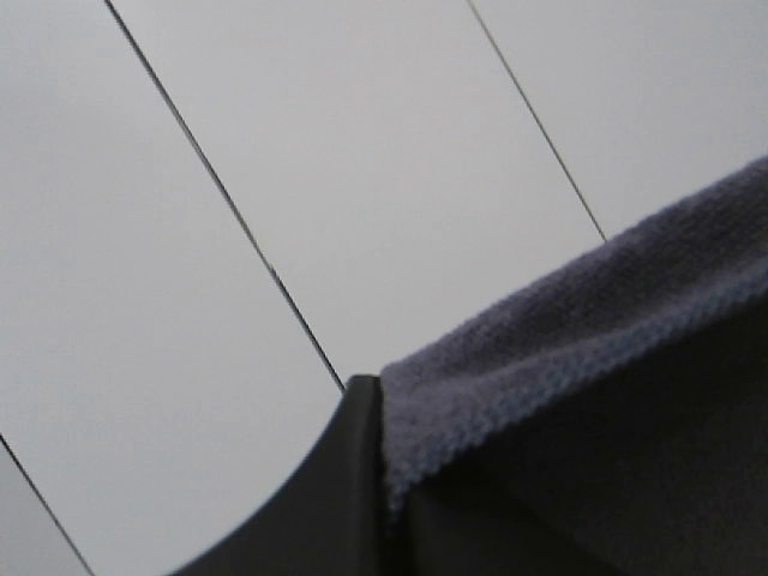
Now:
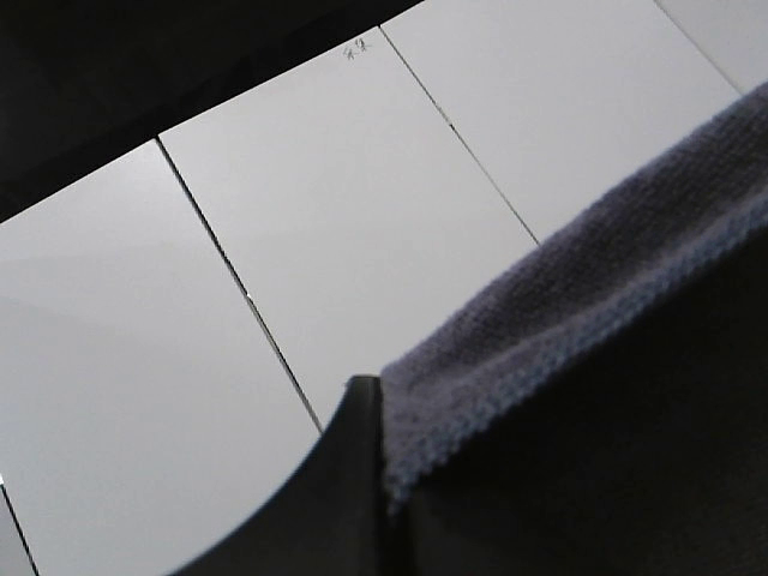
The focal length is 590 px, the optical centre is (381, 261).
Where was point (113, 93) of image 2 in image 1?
out of view
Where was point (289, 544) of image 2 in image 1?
on the gripper
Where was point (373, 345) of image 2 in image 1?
[281, 93]
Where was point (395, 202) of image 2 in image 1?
out of view
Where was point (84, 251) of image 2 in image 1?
out of view
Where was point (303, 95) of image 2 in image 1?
out of view
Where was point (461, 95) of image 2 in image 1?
out of view
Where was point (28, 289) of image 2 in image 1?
out of view
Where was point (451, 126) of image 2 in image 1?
out of view
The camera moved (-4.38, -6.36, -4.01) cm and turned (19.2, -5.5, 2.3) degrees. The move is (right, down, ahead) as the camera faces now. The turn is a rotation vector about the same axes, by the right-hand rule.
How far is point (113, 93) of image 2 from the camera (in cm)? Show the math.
In image 1: out of view, so can't triangulate
Estimated depth ≈ 236.2 cm
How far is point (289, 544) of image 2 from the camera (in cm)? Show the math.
In image 1: it moves with the camera, so can't triangulate
Estimated depth ≈ 6.4 cm
